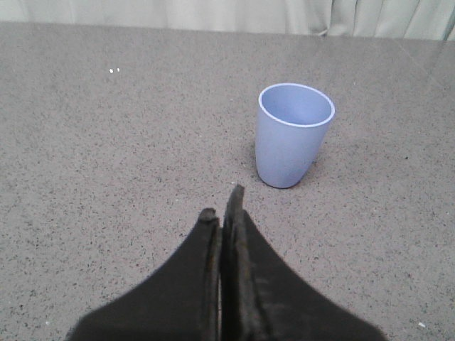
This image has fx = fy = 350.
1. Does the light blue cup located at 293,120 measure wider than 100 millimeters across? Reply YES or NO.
NO
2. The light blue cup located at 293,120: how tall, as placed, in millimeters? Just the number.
105
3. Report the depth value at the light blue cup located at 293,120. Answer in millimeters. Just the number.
409
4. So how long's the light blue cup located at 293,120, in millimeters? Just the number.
117
